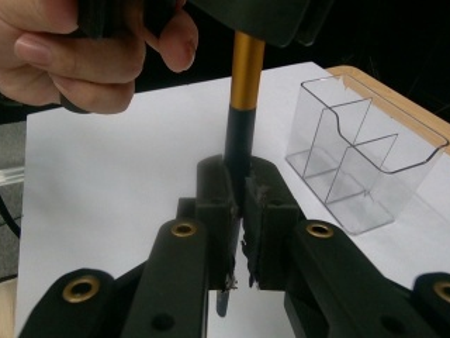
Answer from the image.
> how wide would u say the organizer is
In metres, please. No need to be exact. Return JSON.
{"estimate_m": 0.13}
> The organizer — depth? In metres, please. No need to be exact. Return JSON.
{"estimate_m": 0.26}
